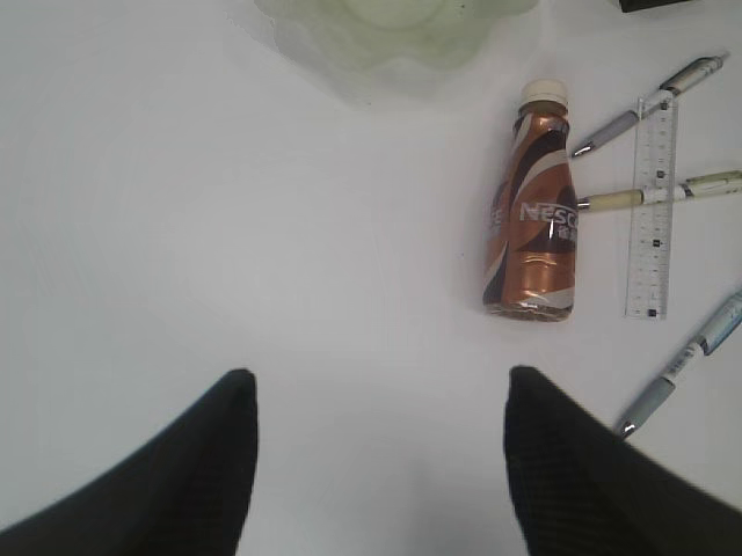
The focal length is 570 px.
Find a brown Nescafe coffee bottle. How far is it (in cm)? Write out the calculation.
Position in the image: (529, 278)
Opposite edges: (495, 197), (575, 202)
Apparent span = √((575 − 495)² + (202 − 197)²) = 80 px
Physical span ≈ 5.0 cm
Depth = focal length × physical span / apparent span = 570 × 5.0 / 80 = 35.6 cm
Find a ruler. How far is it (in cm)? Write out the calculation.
Position in the image: (647, 286)
Opposite edges: (645, 319), (659, 93)
Apparent span = √((659 − 645)² + (319 − 93)²) = 226 px
Physical span ≈ 16.6 cm
Depth = focal length × physical span / apparent span = 570 × 16.6 / 226 = 41.9 cm
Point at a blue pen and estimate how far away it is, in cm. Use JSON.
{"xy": [699, 348], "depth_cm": 39.3}
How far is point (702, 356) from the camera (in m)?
0.394
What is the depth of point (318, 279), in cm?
40.6
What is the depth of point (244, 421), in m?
0.107
